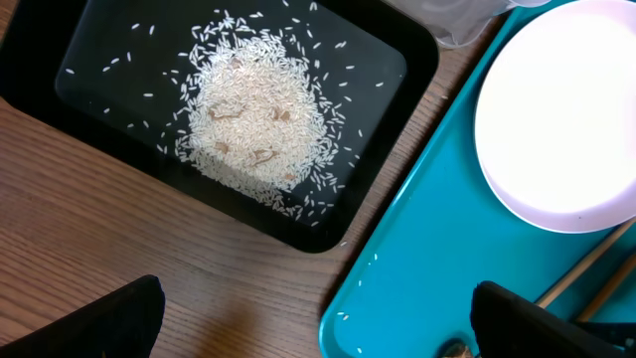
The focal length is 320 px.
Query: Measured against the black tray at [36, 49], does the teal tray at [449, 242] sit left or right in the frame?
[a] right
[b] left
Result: a
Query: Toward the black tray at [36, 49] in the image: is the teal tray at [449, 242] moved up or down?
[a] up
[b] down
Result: a
